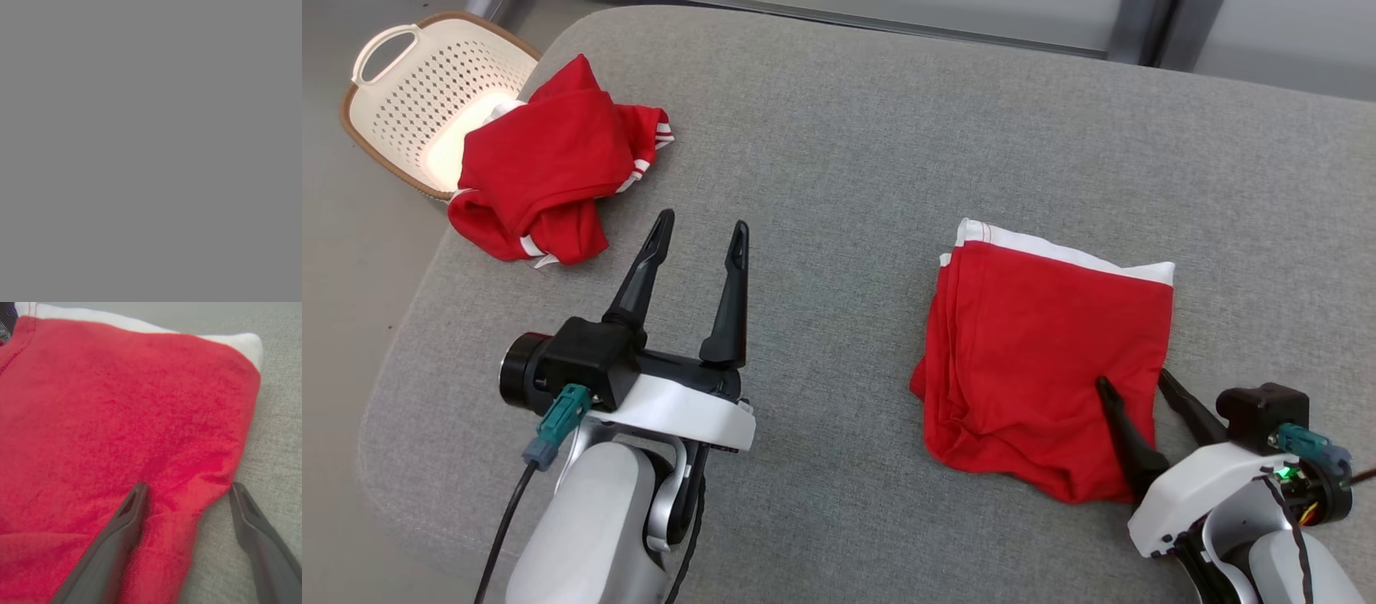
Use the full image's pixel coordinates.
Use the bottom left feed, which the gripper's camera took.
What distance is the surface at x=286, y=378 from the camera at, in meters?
0.119
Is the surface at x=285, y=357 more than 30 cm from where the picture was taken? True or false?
False.
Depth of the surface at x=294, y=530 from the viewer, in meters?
0.068
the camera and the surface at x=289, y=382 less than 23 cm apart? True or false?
True.
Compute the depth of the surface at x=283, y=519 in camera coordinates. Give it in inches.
2.8
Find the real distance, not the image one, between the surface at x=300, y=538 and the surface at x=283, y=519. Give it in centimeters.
0.9
